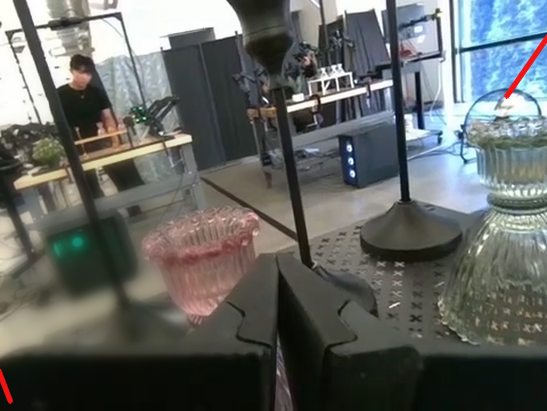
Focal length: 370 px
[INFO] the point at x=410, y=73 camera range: 13.6 feet
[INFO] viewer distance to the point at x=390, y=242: 0.9 feet
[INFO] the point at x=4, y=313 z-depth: 7.8 feet
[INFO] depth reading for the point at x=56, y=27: 9.2 feet
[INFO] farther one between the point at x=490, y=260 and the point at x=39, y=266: The point at x=39, y=266
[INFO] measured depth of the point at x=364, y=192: 10.8 feet
